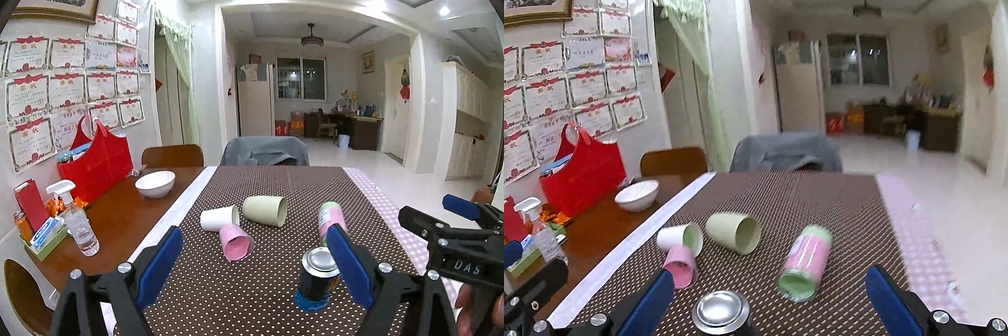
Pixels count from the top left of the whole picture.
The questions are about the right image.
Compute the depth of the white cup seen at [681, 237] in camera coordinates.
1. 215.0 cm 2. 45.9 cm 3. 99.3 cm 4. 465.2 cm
2
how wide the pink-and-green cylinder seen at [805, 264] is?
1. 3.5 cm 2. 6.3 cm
2
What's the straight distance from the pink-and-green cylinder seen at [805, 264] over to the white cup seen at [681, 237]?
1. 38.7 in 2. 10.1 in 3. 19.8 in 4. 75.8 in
2
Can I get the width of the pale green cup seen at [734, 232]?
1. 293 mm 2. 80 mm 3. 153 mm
2
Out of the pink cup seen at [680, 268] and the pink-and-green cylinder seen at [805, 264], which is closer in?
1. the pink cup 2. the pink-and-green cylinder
2
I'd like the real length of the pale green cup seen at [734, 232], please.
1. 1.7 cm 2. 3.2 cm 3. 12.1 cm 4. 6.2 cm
3
